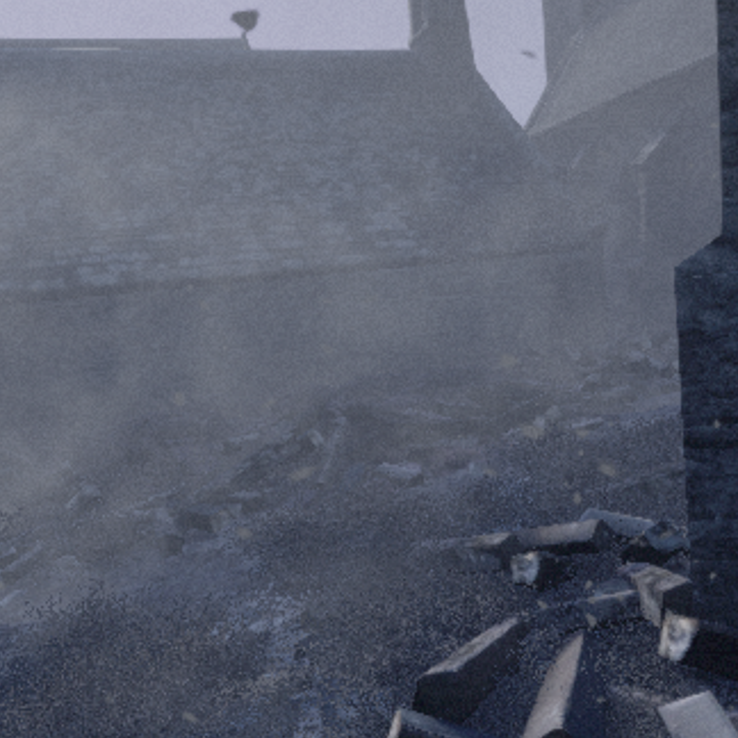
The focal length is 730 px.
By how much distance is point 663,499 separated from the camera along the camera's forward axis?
6192 millimetres

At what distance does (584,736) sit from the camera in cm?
247

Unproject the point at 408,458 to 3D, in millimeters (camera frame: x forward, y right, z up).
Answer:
(9313, 558, -1191)

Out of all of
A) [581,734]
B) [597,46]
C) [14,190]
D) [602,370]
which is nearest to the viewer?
[581,734]

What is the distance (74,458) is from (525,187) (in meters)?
13.0

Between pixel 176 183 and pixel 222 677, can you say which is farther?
pixel 176 183

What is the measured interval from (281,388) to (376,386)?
325 centimetres

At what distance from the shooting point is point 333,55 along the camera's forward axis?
22.4 metres

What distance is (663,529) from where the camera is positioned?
4207 millimetres

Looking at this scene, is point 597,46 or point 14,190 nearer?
point 14,190

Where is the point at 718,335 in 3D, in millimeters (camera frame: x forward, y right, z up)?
(3147, 1578, 142)

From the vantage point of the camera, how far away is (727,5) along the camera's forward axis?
2.99 metres

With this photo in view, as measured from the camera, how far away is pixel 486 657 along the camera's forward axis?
10.9ft

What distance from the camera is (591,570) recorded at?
480cm

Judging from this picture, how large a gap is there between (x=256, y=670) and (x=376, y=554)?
1.50 meters

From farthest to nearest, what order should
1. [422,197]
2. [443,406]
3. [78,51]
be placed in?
[78,51]
[422,197]
[443,406]

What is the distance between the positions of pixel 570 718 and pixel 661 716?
1.66ft

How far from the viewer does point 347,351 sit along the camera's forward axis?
16.6 metres

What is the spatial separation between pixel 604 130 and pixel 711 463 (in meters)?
22.9

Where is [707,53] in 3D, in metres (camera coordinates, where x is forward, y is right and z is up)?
(18.64, 8.73, 7.98)

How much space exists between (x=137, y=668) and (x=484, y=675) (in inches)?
82.4

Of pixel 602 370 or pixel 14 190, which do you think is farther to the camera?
pixel 14 190

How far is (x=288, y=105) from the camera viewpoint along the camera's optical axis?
795 inches
